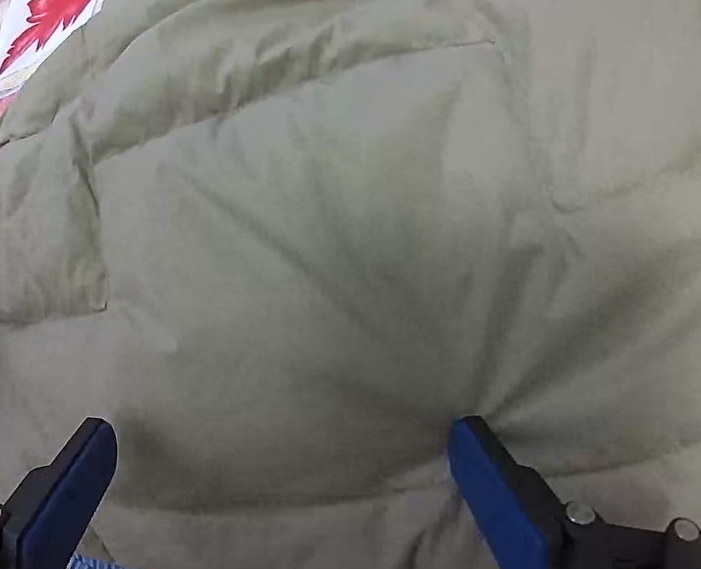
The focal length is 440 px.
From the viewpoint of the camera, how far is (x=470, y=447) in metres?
0.096

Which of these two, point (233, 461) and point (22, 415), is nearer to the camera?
point (233, 461)

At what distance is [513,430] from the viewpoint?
0.105 m

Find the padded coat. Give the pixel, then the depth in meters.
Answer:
(363, 247), 0.109 meters

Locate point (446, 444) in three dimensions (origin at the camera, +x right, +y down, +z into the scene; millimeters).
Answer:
(28, 43, 113)

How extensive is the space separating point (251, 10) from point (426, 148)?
0.266 feet

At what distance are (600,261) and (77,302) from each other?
16.9cm

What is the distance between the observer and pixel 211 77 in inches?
4.78

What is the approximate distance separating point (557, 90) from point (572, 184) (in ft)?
0.086

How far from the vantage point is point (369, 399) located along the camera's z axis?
112mm

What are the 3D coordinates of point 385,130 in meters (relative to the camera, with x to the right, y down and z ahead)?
(0.010, -0.040, 0.107)

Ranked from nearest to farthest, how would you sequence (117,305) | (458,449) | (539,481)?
(539,481), (458,449), (117,305)

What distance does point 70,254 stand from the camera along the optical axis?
0.449 feet

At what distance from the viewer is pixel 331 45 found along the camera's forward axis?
0.116m

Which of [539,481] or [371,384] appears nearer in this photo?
[539,481]

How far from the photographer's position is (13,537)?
0.050m

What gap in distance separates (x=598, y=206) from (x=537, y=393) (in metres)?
0.049

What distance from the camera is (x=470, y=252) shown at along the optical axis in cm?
10.2
